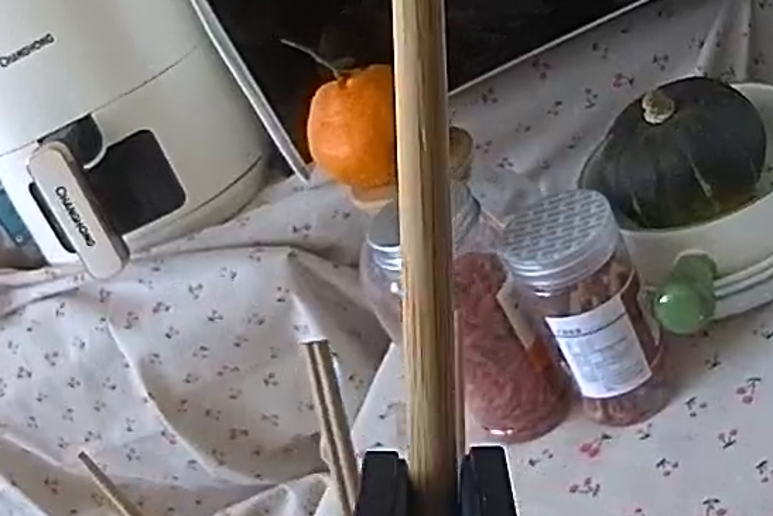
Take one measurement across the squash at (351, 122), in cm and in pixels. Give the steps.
Physical size ≈ 7.0 cm
Edge pixels: (351, 71), (351, 188)
Size in the image = 188 − 71 = 117 px
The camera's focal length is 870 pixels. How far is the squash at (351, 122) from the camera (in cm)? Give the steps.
Depth = focal length × physical size / size in the image = 870 × 7.0 / 117 = 52.1 cm
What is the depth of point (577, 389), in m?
0.456
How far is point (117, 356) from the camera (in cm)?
69.8
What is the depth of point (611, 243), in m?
0.409
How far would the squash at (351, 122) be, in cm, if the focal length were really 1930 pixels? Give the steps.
Depth = focal length × physical size / size in the image = 1930 × 7.0 / 117 = 115.5 cm
